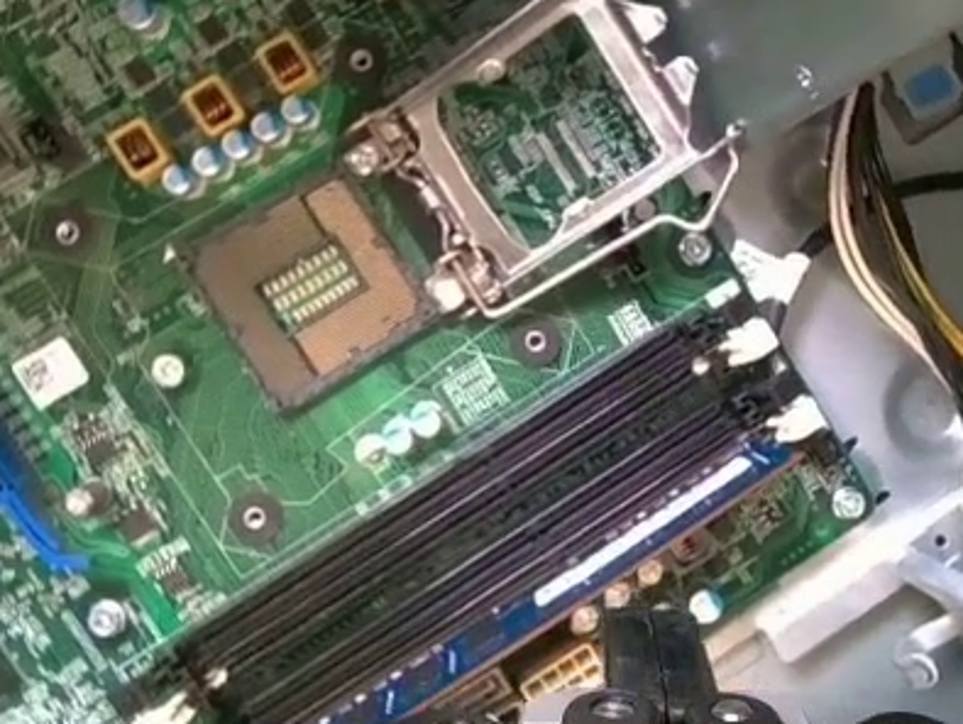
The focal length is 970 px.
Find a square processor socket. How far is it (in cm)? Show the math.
Pixel: (306, 282)
Edges: (259, 211), (361, 367)
Apparent span = √((361 - 259)² + (367 - 211)²) = 186 px
Physical span ≈ 4.1 cm
Depth = focal length × physical span / apparent span = 970 × 4.1 / 186 = 21.4 cm
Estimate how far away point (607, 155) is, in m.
0.226
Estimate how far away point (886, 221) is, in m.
0.232
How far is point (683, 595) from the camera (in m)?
0.228
